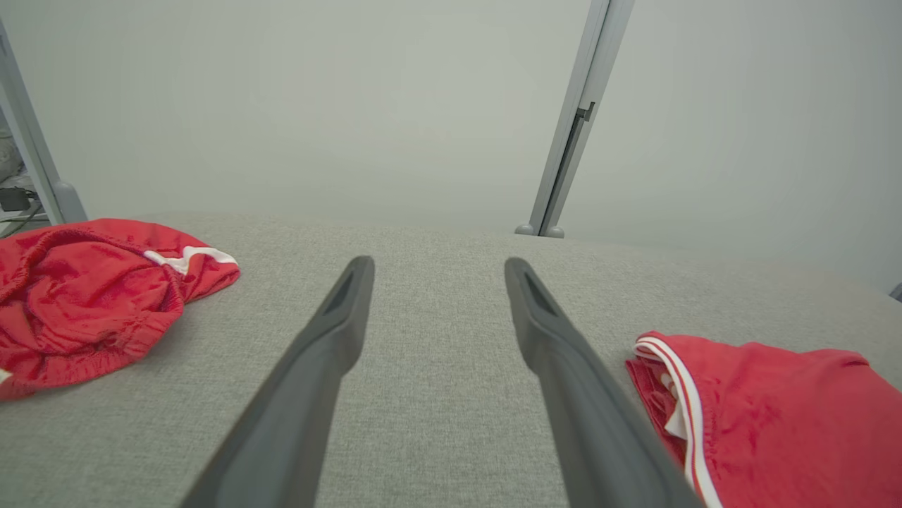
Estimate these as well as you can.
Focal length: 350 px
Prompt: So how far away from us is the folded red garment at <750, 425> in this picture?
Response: Roughly 19.8 centimetres.

